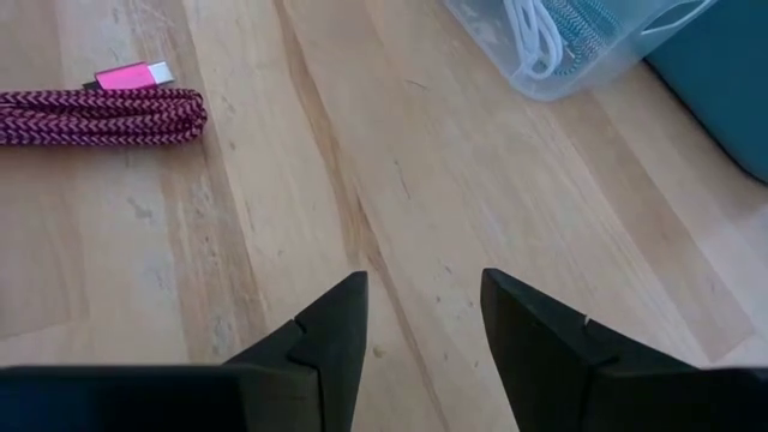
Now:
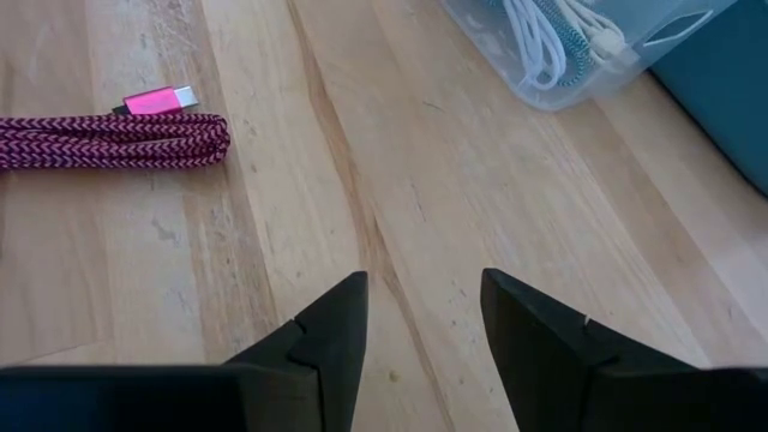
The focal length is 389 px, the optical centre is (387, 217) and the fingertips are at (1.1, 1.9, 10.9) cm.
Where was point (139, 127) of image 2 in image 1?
[110, 102]
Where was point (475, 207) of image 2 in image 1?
[461, 185]
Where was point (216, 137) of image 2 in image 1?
[192, 112]
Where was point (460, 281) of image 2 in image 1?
[445, 258]
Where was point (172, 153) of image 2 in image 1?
[146, 128]
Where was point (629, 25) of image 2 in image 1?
[626, 14]
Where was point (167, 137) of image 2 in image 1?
[141, 113]
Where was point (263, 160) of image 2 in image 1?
[242, 137]
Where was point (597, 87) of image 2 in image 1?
[593, 76]
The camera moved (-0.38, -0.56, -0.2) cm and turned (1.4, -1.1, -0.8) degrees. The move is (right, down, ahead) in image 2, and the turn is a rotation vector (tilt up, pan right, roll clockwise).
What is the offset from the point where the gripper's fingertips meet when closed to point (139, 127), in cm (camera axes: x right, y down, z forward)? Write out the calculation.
Match in image 1: (110, 102)
Lens distortion: small, but there's too little parallax to triangulate reliably
Estimated depth ~ 13.7 cm
Right of the camera = (x - centre x) * depth / focal length = (139 - 387) * 13.7 / 389 = -8.7 cm
Down from the camera = (y - centre y) * depth / focal length = (127 - 217) * 13.7 / 389 = -3.2 cm
Offset = (right, down, depth) - fingertips = (-8.7, -3.2, 13.7) - (1.1, 1.9, 10.9) = (-9.8, -5.1, 2.8) cm
Between the fingers? no
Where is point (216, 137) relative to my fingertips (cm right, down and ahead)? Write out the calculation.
Match in image 1: (192, 112)
Lens distortion: small
Without the rotation = (192, 112) rotated by (-1.4, 1.1, 0.8) degrees = (204, 120)
Shift in y = 120 - 137 = -17 px
Pixels from centre = 120 - 217 = -97 px
Depth = (focal length * move down - pixels from centre * move ahead) / shift = (389 * (-0.56) - (-97) * (-0.2)) / (-17) = (-217.84 - 19.4) / (-17) = -237.24 / (-17) = 14.0 cm
Right of the camera = (x - centre x) * depth / focal length = (216 - 387) * 14.0 / 389 = -6.2 cm
Down from the camera = (y - centre y) * depth / focal length = (137 - 217) * 14.0 / 389 = -2.9 cm
Offset = (right, down, depth) - fingertips = (-6.2, -2.9, 14.0) - (1.1, 1.9, 10.9) = (-7.3, -4.8, 3.1) cm
Between the fingers? no
